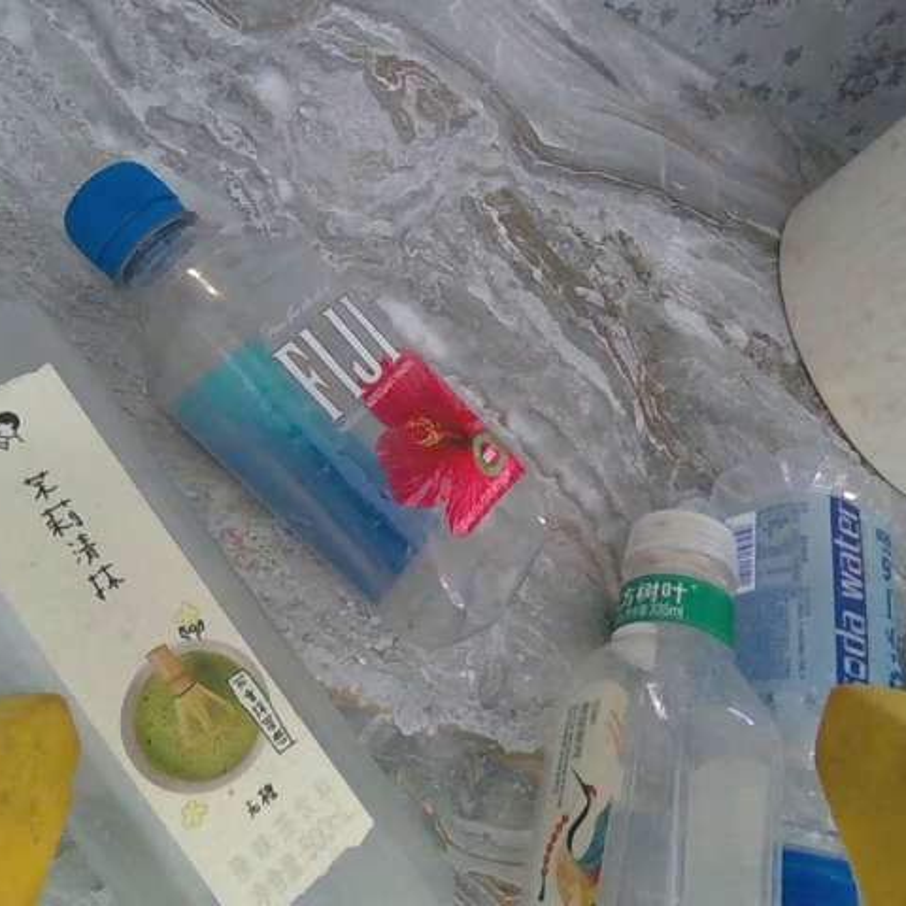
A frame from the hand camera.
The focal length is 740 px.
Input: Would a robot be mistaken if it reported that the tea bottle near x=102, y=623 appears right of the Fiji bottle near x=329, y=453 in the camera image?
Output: yes
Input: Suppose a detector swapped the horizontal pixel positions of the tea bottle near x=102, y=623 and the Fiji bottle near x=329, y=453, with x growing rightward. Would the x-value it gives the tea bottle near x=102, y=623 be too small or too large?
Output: too large
